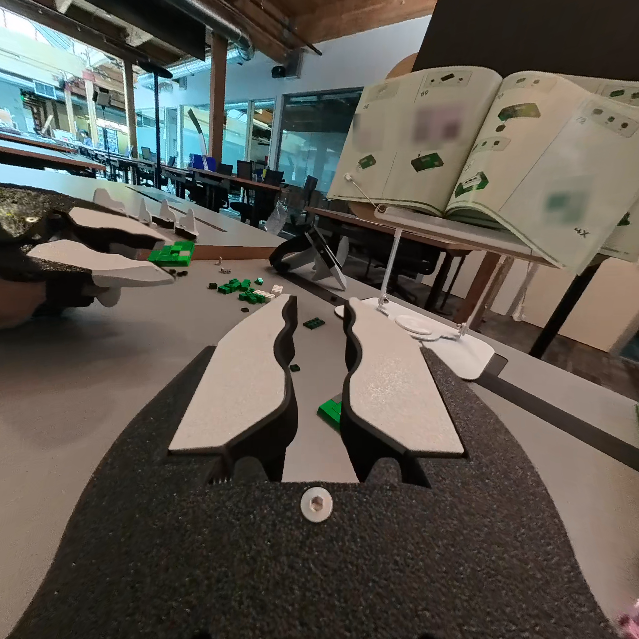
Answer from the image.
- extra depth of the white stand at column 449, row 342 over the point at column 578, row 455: 166 millimeters
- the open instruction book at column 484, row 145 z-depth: 307 millimeters
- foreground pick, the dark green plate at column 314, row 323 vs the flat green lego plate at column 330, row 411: the flat green lego plate
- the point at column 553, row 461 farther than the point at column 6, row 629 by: 135 millimeters
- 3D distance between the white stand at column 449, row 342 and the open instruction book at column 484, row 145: 258 millimeters
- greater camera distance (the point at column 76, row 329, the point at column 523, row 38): the point at column 523, row 38
